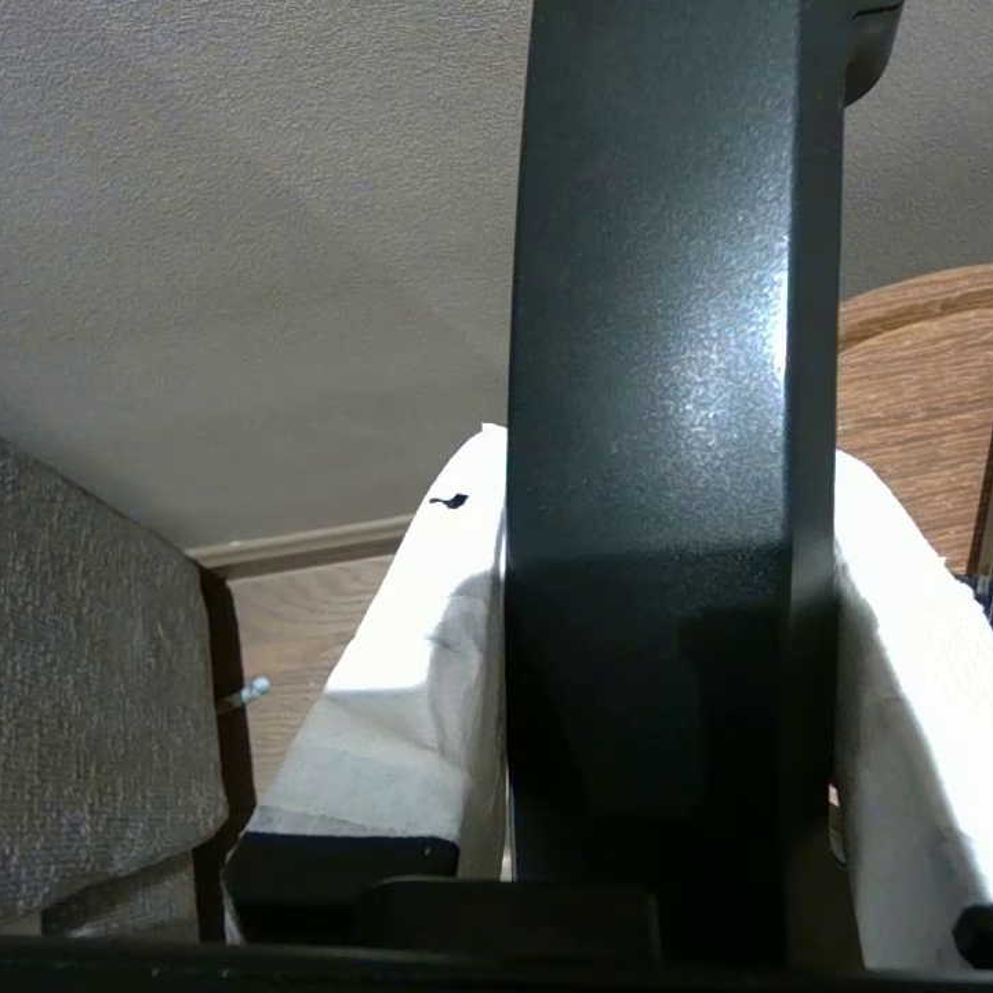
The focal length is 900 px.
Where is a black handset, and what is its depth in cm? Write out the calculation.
Pixel: (675, 415)
Endpoints: (510, 455), (830, 484)
Apparent span = sqrt((830 - 510)^2 + (484 - 455)^2) = 321 px
Real span ≈ 3.3 cm
Depth = focal length * real span / apparent span = 900 * 3.3 / 321 = 9.3 cm
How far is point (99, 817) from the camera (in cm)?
54.4
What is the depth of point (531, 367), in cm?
9.4
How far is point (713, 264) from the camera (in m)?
0.088
